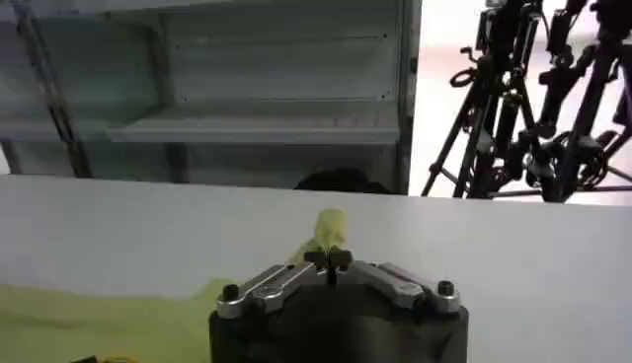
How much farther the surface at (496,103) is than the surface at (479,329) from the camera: 66.0cm.
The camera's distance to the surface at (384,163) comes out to 124.0cm.
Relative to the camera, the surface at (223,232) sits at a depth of 34.4cm.
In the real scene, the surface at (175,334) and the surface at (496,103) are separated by 93.2cm, point to point.
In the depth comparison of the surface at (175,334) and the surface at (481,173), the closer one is the surface at (175,334).
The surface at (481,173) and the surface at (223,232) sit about 82.8cm from each other.
